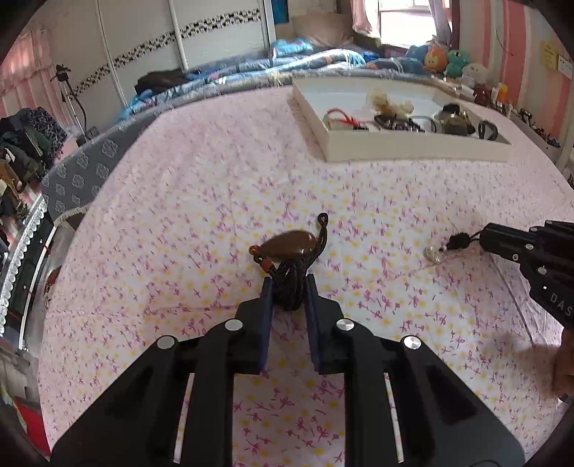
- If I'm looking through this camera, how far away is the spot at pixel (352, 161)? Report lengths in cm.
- Roughly 21.1 centimetres from the viewpoint.
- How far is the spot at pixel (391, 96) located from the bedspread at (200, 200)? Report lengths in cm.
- Somewhere around 41.1 centimetres.
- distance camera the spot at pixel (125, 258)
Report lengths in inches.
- Looks like 6.2 inches.
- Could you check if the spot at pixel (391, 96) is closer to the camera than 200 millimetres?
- no
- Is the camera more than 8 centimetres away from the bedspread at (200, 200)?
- yes
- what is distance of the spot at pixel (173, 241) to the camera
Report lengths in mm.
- Close to 165 millimetres.
